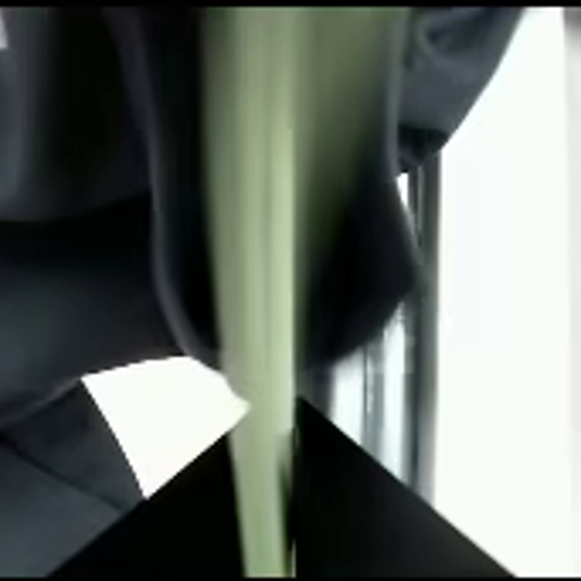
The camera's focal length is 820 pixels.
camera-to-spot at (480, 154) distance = 35.3 centimetres
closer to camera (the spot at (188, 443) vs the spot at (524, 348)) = the spot at (188, 443)
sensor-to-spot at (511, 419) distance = 33.8 centimetres
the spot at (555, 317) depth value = 35.1 centimetres
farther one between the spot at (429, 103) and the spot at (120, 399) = the spot at (429, 103)
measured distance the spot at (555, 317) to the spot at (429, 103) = 10.5 centimetres
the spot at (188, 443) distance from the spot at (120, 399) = 3.0 centimetres
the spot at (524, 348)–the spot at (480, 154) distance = 8.4 centimetres
